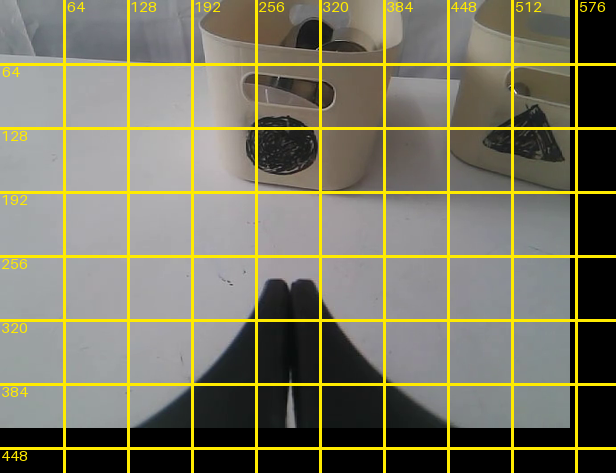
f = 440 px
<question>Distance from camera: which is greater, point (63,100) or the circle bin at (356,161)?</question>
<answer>Point (63,100).</answer>
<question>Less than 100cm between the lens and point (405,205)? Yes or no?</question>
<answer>Yes.</answer>
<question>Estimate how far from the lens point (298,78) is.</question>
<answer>38.7cm.</answer>
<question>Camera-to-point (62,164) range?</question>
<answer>46.0cm.</answer>
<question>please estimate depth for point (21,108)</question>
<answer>56.1cm.</answer>
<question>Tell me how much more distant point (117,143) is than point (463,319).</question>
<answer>18.7cm.</answer>
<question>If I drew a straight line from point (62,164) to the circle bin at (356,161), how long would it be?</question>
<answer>30.3cm.</answer>
